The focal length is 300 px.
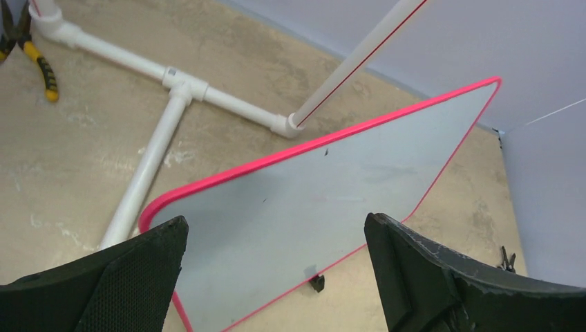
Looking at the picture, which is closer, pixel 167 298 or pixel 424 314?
pixel 424 314

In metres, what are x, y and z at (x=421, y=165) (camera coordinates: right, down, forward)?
(0.170, -0.004, 0.405)

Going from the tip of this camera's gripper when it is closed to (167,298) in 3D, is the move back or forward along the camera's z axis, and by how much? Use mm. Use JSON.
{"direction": "back", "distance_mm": 37}

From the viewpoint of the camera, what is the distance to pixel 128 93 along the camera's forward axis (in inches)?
17.65

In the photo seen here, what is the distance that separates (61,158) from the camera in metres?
0.38

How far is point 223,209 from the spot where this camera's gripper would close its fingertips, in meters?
0.07

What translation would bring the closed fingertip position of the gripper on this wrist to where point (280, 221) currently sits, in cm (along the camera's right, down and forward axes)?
(-0.8, 2.3, 11.9)

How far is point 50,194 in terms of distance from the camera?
0.36 meters

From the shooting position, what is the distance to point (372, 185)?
0.34m

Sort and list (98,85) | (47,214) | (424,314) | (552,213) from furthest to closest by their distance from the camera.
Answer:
(552,213), (98,85), (47,214), (424,314)

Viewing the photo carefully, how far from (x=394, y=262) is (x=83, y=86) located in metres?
0.49

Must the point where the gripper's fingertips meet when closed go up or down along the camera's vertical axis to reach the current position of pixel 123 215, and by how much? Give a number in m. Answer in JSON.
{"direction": "down", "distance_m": 0.035}

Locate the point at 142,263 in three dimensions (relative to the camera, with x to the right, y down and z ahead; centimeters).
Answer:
(-4.8, 3.0, 9.2)

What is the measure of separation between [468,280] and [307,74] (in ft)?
2.00

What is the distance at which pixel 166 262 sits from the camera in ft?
0.35

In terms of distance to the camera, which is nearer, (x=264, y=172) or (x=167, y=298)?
(x=167, y=298)

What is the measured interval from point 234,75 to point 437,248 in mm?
518

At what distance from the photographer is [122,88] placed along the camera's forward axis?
447 mm

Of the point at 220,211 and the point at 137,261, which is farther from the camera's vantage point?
the point at 220,211

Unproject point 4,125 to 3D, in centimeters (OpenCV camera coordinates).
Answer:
(-36.7, -5.4, 36.8)

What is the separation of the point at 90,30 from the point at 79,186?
0.834 feet

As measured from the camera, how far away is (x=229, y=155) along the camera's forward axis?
1.606 feet

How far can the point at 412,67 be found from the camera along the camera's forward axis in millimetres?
749

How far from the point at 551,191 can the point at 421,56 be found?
0.51m

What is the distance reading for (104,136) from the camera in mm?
413

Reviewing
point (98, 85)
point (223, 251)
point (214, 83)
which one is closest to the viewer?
point (223, 251)

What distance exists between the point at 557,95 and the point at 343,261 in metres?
0.76
